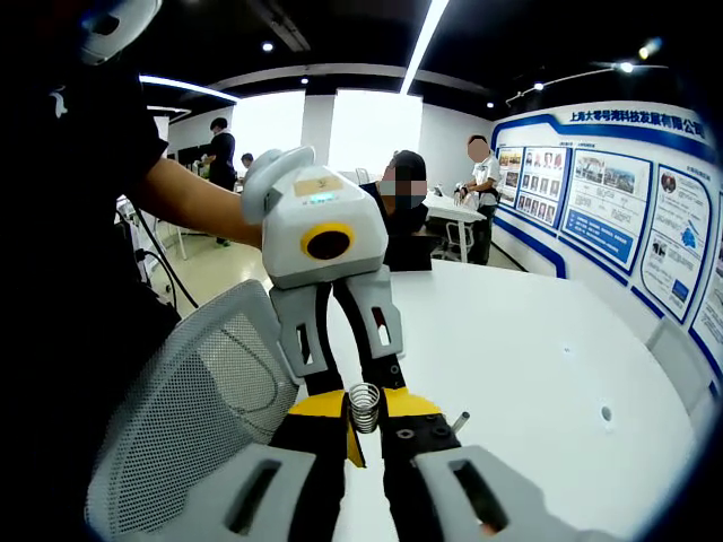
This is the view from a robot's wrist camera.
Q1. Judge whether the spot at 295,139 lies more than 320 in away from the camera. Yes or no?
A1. No

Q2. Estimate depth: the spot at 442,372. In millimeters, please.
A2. It's about 374 mm away.

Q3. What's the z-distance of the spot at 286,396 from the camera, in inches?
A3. 13.2 in from the camera.

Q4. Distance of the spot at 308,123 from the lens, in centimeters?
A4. It's about 385.8 cm away.

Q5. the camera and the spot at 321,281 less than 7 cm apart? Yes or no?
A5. No

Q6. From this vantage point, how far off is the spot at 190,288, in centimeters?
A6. It's about 185.9 cm away.

